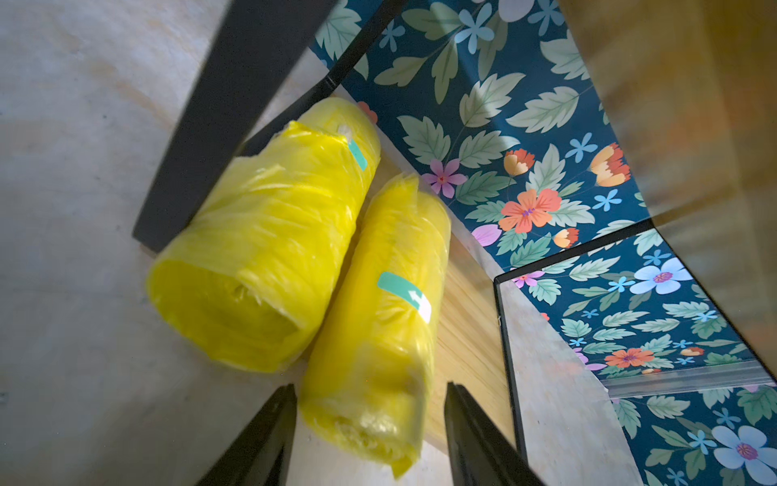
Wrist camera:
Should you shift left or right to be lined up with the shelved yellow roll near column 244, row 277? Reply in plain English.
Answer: Left!
